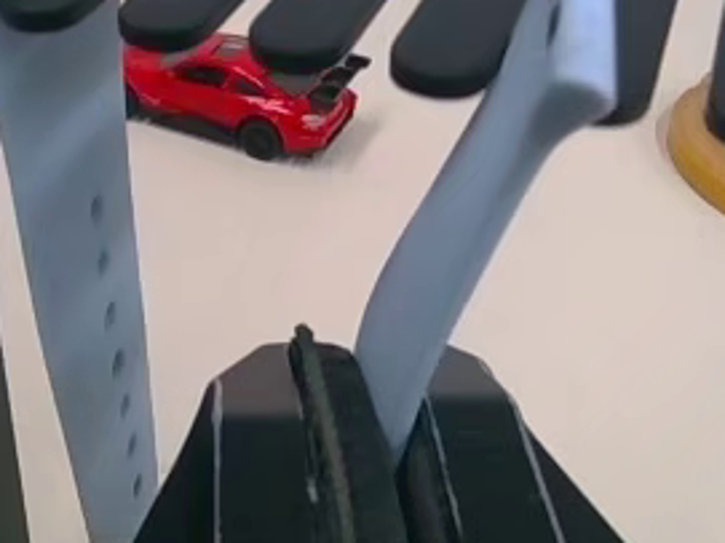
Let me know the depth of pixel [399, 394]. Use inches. 2.9
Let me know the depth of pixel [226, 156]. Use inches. 14.8
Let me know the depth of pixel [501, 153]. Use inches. 2.5
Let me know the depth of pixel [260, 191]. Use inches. 14.2
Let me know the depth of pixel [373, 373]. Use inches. 2.9
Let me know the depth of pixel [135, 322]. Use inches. 5.0
